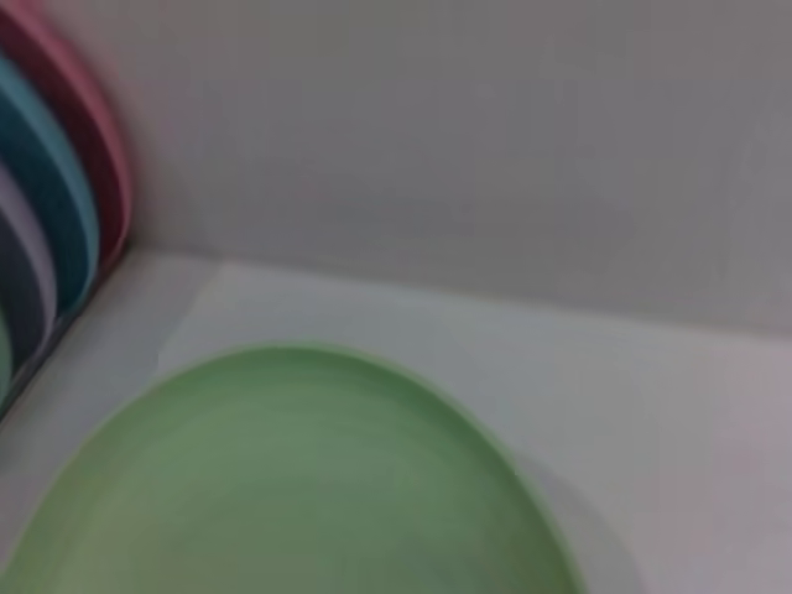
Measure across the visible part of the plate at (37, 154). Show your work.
Actual size ≈ 2.8 cm
Edge pixels: (21, 188), (80, 166)
Size in pixels = √((80 - 21)² + (188 - 166)²) = 63 px
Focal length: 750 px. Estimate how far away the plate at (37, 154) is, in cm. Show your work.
Depth = focal length · actual size / size in pixels = 750 · 2.8 / 63 = 33.3 cm
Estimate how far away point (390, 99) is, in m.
0.32
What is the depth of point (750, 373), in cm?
32.7
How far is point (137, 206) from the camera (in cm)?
41.9
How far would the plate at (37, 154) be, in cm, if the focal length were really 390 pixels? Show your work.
Depth = focal length · actual size / size in pixels = 390 · 2.8 / 63 = 17.3 cm
